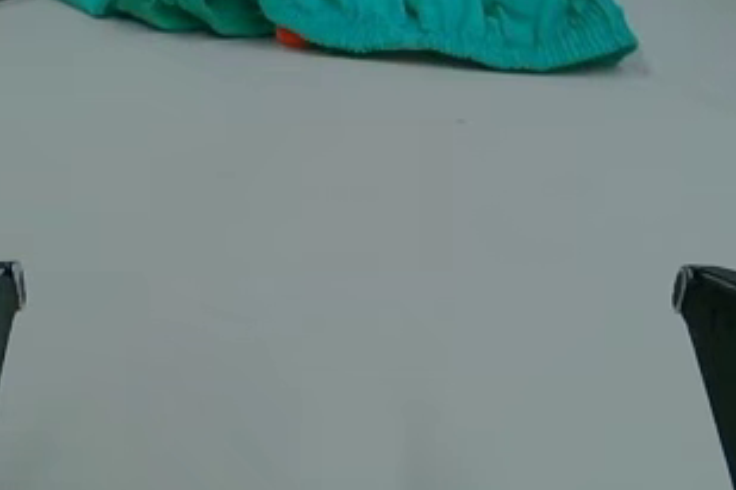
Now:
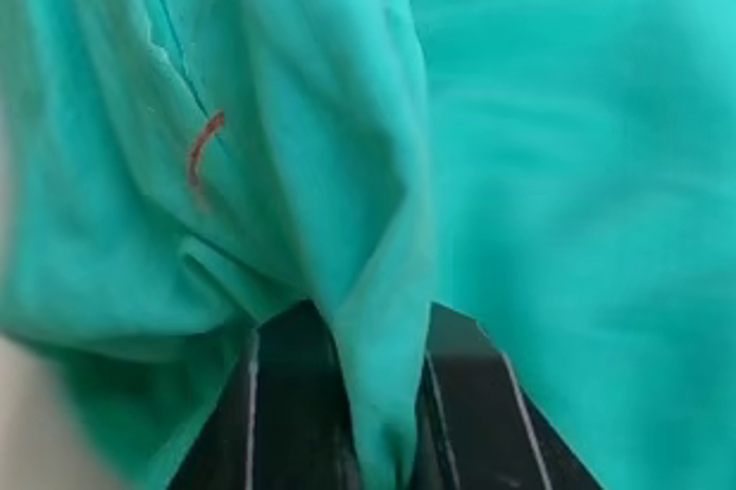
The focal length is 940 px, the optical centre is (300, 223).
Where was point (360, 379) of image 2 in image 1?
moved
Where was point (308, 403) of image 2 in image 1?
on the gripper
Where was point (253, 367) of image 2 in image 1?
on the gripper
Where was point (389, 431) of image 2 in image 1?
moved
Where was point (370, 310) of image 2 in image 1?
moved
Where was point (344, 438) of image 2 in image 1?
on the gripper
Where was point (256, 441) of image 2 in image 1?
on the gripper
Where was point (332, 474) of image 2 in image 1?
on the gripper
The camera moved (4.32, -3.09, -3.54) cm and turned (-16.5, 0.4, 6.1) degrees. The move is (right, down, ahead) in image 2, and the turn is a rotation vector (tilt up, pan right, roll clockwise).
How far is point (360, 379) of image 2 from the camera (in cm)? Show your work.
Same point in image 1: it moved, so can't triangulate
Depth ≈ 6.8 cm
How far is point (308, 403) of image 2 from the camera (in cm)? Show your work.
Same point in image 1: it moves with the camera, so can't triangulate
Depth ≈ 6.7 cm
